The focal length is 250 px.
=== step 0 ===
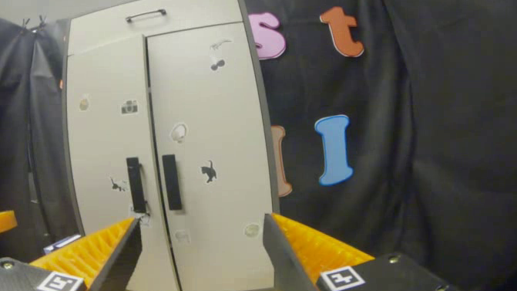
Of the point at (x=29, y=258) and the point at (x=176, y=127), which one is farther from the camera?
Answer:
the point at (x=29, y=258)
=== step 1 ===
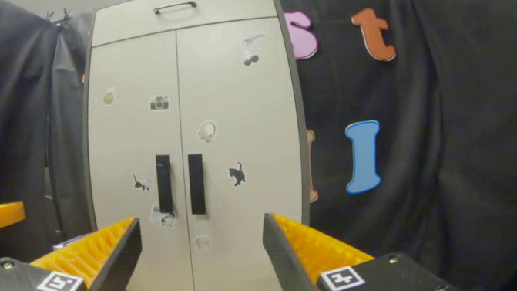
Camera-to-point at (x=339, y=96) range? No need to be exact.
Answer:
93 centimetres
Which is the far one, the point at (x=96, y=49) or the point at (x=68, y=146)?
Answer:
the point at (x=68, y=146)
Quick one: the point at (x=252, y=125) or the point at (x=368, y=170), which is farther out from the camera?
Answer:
the point at (x=368, y=170)
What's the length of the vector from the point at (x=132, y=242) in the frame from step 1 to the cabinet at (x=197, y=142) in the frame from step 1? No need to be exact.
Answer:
42 centimetres
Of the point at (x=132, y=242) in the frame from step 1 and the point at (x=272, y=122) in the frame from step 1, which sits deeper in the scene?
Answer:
the point at (x=272, y=122) in the frame from step 1
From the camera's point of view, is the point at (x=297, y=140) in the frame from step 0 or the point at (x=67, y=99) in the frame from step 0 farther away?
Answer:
the point at (x=297, y=140) in the frame from step 0
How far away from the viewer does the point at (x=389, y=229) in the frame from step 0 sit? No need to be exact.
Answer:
108 centimetres
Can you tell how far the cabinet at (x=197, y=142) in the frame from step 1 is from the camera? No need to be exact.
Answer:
53 centimetres
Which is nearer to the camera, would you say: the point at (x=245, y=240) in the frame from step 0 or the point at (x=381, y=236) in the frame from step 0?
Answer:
the point at (x=245, y=240) in the frame from step 0
